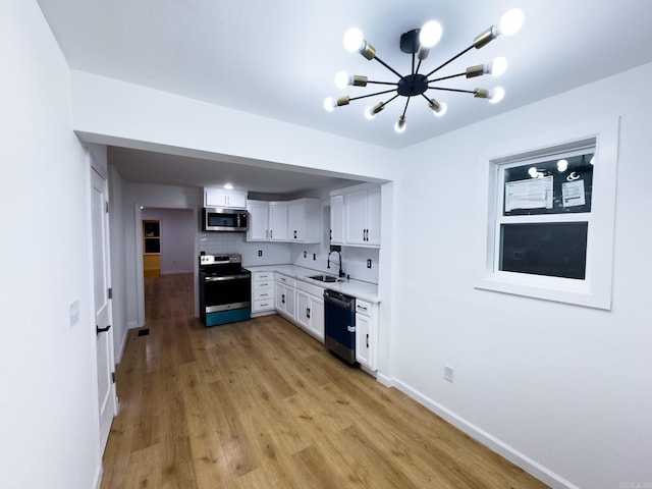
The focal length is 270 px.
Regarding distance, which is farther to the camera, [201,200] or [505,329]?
[201,200]

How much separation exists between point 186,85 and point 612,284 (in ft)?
8.83

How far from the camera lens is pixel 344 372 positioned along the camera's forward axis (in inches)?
123

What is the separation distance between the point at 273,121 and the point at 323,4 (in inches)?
42.5

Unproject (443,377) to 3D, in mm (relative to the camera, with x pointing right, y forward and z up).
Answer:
(1044, 2385, -1179)

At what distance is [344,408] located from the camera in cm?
249

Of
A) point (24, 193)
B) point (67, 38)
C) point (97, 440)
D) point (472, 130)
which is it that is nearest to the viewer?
point (24, 193)

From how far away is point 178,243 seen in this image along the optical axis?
9.64 m

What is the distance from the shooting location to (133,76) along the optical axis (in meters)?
1.50

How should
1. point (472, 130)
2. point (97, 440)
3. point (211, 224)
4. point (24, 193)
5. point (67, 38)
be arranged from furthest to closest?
point (211, 224), point (472, 130), point (97, 440), point (67, 38), point (24, 193)

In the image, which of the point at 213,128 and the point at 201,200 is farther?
the point at 201,200

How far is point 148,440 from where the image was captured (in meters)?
2.07

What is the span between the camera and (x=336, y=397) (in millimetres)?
2639

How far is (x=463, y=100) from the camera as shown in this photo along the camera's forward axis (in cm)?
176

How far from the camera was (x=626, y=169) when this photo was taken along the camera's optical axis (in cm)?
146

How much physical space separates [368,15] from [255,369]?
3.32 meters

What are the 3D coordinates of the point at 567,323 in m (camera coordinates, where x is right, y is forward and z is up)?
(1.51, 1.68, -0.49)

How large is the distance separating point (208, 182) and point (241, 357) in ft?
9.19

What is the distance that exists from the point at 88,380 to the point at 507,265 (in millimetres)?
2949

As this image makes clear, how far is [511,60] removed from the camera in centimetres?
136

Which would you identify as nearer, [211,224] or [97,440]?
[97,440]

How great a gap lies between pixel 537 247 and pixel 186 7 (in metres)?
2.44

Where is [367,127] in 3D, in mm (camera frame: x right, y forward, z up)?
(338, 2201, 955)
